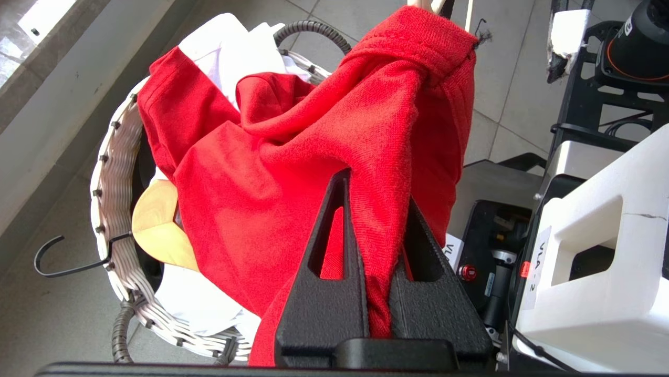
Which is more close to camera, the basket at pixel column 112, row 173 or the point at column 85, row 250? Answer: the basket at pixel column 112, row 173
Distance of the point at column 271, row 22 from the lens? In cm, please. Answer: 85.3 centimeters
what's the real distance the point at column 206, row 112 to the basket at pixel column 112, row 173
In cm, please. Answer: 13.1 centimeters
From the point at column 102, row 101, how far is the point at column 23, row 327? In cm, please. Answer: 43.2 centimeters
What's the front-to-back distance from the point at column 218, row 91 to the point at column 102, row 101, relative to the camera? In cm, please. Answer: 24.9 centimeters
From the viewpoint of this shot, is the point at column 23, row 327 under 100 centimeters away? Reply YES or NO. Answer: YES
